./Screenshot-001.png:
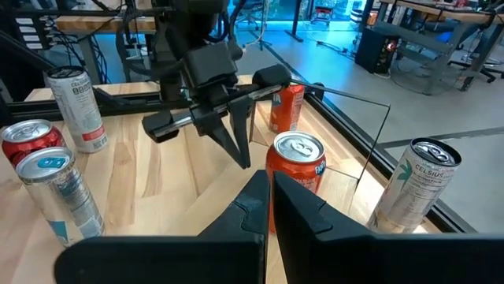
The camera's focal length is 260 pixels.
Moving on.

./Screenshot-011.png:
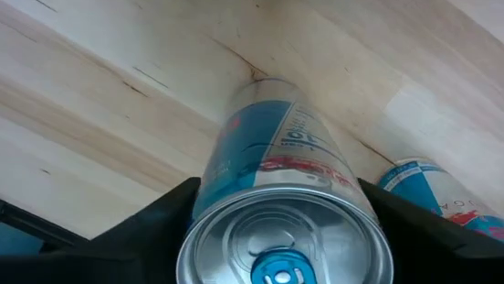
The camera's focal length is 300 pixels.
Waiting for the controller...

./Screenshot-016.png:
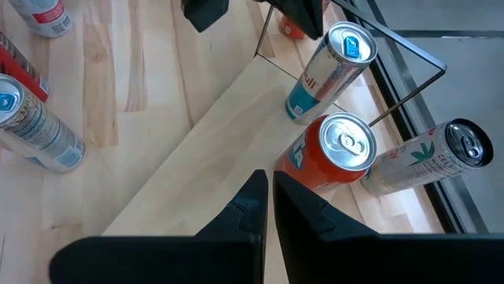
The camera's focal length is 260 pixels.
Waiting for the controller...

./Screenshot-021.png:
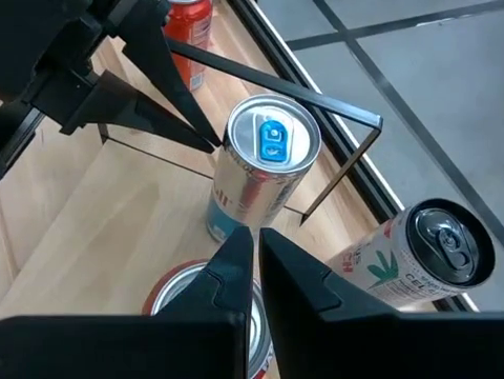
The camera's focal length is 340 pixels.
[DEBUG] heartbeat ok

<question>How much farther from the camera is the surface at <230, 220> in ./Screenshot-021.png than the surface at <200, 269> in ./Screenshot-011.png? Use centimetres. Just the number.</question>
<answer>16</answer>
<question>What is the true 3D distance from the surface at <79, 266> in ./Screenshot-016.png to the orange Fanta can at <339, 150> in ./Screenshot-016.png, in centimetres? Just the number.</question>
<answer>21</answer>
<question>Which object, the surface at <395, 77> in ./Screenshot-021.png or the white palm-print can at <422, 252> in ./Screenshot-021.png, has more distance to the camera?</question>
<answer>surface at <395, 77> in ./Screenshot-021.png</answer>
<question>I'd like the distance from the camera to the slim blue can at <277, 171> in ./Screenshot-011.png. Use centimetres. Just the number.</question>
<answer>7</answer>
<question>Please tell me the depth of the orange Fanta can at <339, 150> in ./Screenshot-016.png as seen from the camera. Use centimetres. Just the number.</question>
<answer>22</answer>
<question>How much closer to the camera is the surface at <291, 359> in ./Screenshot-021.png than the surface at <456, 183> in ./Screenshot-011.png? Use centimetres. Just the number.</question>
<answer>10</answer>
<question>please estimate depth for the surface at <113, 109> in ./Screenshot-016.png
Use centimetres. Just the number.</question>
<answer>36</answer>
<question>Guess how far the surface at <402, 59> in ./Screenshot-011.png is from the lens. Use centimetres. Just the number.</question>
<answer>18</answer>
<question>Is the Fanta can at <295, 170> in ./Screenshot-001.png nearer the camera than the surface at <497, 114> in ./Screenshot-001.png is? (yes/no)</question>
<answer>yes</answer>
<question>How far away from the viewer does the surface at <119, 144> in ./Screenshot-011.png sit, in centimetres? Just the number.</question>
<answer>21</answer>
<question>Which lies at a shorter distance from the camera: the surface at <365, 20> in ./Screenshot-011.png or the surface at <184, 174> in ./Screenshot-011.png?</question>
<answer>surface at <365, 20> in ./Screenshot-011.png</answer>
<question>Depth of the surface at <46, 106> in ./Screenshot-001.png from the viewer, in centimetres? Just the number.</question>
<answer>61</answer>
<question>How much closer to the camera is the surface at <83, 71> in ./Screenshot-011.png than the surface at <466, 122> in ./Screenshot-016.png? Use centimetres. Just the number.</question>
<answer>8</answer>
